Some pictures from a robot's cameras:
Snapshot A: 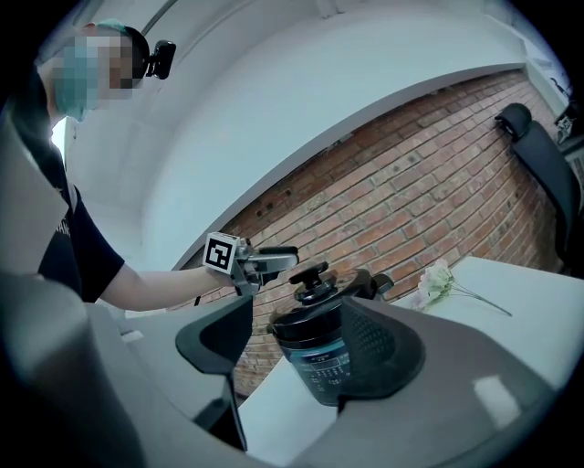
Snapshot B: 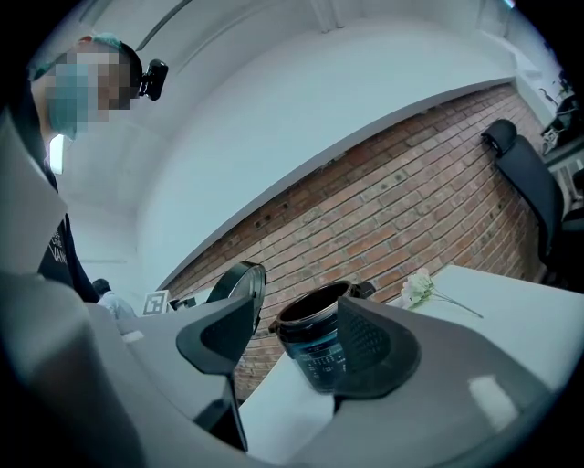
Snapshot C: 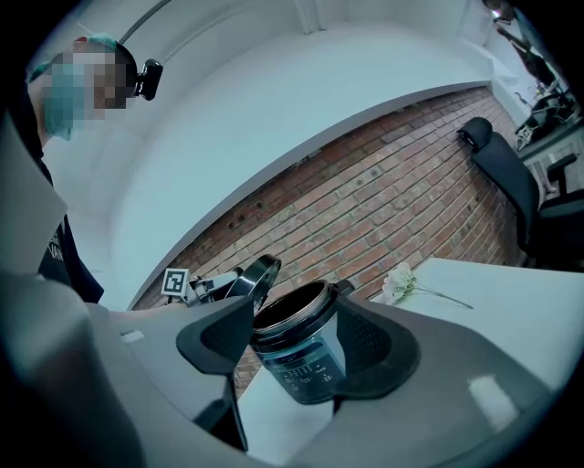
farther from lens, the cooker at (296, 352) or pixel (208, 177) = Pixel (208, 177)
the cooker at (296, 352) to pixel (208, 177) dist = 75.1 centimeters
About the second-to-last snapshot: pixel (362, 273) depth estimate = 54.1 centimeters
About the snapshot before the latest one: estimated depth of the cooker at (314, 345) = 20.6 centimeters
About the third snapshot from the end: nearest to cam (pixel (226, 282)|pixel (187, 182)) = Pixel (226, 282)
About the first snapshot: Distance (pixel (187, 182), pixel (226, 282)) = 99.8 centimeters
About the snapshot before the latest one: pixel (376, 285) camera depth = 51.4 centimeters
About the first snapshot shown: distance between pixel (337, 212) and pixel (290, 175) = 29.4 centimeters
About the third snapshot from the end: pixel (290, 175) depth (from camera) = 63.9 centimeters
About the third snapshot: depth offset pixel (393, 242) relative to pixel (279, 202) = -13.7 centimeters
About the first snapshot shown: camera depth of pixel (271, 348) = 65.5 centimeters
